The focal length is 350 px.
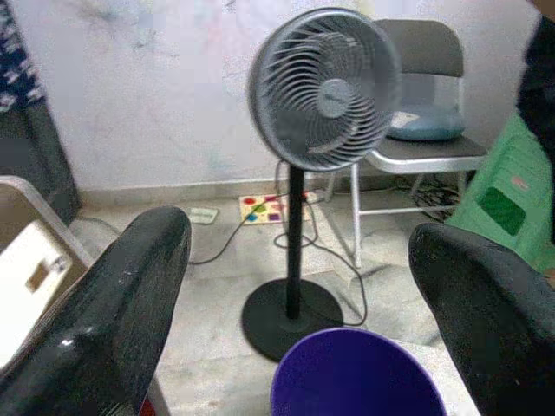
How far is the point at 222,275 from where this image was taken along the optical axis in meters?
1.126

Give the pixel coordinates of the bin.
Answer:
[356, 381]

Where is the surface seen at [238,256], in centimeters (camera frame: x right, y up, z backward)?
(-13.4, -15.7, -119.1)

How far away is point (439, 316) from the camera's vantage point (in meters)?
0.089

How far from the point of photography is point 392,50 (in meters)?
0.560

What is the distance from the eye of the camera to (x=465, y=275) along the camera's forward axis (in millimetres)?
77

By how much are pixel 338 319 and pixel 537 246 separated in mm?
524

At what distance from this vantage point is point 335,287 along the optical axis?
109.0cm

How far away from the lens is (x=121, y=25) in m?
1.103

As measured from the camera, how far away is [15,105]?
2.986ft

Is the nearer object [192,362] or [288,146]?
[288,146]

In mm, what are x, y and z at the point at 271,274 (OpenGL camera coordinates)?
(-21, -205, -1133)

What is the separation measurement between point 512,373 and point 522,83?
99.3 centimetres

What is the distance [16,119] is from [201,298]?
0.769 metres

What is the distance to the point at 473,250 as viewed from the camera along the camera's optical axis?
0.077 m

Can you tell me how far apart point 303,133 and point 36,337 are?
0.550m

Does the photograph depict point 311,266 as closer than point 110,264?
No

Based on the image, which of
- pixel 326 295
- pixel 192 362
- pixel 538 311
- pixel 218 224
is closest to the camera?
pixel 538 311
